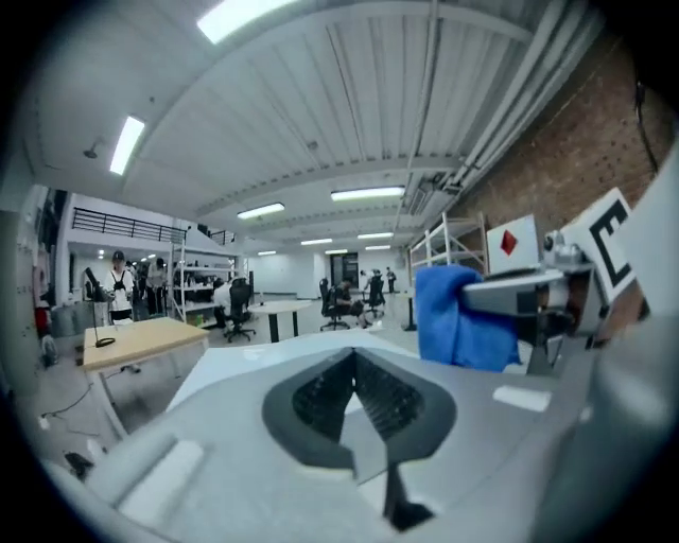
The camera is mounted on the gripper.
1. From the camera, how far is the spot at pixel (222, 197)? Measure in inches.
Roughly 102.9 in.
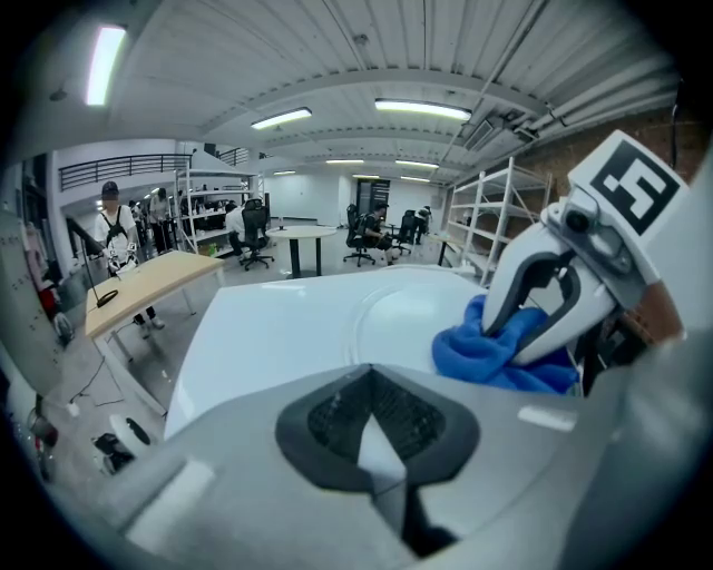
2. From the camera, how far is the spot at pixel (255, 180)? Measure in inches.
Roughly 130.3 in.
